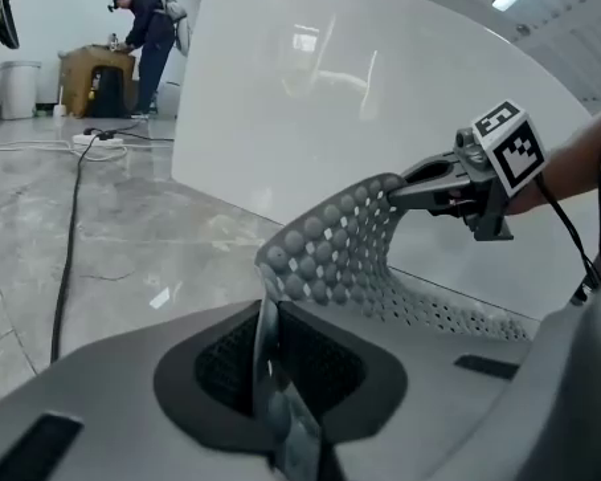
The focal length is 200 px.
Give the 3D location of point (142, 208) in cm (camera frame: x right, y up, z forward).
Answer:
(-32.2, 5.5, 33.3)

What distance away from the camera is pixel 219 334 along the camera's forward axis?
7.6 cm

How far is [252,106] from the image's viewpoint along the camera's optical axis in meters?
0.366

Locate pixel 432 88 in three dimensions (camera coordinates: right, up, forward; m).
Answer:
(0.262, 0.271, 0.282)

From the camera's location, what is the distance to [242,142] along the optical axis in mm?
409

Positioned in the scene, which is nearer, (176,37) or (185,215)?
(185,215)

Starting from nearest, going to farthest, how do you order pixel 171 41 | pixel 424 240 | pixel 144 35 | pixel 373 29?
pixel 373 29
pixel 424 240
pixel 144 35
pixel 171 41

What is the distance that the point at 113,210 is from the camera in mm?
289

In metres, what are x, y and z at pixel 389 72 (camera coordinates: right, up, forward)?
(0.181, 0.304, 0.285)

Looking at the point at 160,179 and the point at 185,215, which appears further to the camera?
the point at 160,179

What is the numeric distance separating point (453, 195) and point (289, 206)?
32.4cm

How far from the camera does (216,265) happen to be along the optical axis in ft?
0.963

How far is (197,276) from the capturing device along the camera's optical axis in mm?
263

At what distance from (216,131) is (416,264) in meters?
0.572

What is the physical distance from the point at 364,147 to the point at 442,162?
16.8 centimetres

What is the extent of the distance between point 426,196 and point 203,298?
30.1 centimetres

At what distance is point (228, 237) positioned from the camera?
363mm

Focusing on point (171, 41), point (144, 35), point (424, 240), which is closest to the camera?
point (424, 240)

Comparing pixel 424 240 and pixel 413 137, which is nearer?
pixel 413 137

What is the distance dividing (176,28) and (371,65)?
2258 mm

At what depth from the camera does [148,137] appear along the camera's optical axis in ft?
2.722

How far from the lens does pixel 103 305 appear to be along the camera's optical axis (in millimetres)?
165

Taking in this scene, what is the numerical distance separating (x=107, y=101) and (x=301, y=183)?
7.041 ft
